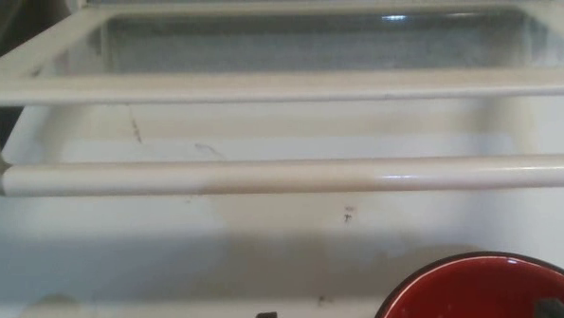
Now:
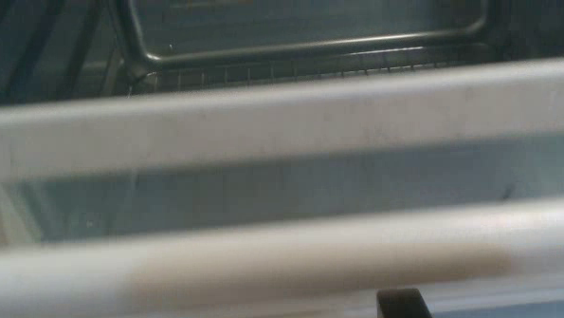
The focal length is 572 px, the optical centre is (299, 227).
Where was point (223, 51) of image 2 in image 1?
out of view
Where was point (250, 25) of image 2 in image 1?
out of view
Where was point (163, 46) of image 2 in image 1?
out of view
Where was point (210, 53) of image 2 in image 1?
out of view
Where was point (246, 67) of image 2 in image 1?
out of view
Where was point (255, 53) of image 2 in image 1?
out of view
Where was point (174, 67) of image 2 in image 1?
out of view
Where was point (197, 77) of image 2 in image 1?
out of view
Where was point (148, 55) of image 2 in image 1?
out of view
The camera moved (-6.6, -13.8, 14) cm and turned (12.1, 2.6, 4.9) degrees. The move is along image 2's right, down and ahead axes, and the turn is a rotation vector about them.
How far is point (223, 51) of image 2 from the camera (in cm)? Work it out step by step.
In image 1: out of view, so can't triangulate
Depth by eye ≈ 57.4 cm
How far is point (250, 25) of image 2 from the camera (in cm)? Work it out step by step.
In image 1: out of view, so can't triangulate
Depth by eye ≈ 56.4 cm
